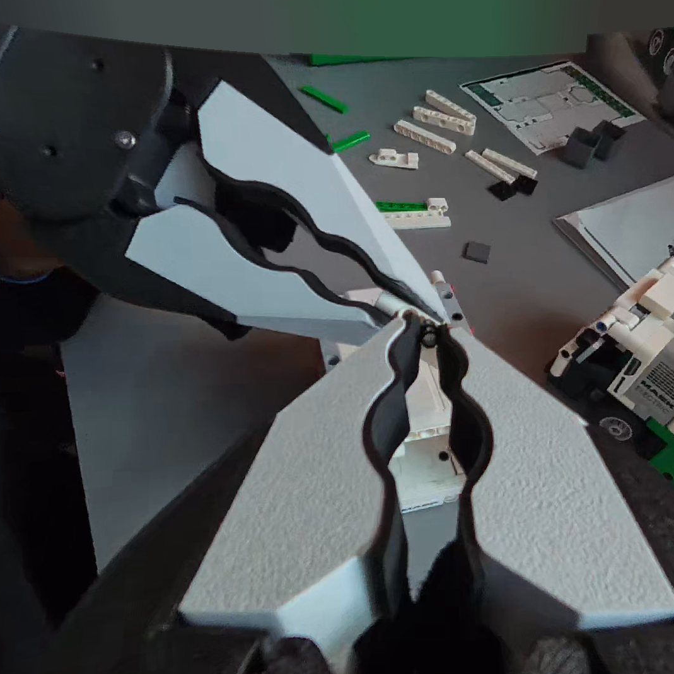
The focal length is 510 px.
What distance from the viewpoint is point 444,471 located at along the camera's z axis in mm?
246

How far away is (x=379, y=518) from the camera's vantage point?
7.4 centimetres

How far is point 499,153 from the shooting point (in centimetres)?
41.9

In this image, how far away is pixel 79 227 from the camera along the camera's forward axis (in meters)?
0.186

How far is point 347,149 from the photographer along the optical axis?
0.427 m

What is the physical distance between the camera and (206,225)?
0.178 metres

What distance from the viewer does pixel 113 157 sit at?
0.591ft

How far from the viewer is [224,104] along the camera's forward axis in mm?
177

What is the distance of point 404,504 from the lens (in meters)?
0.240
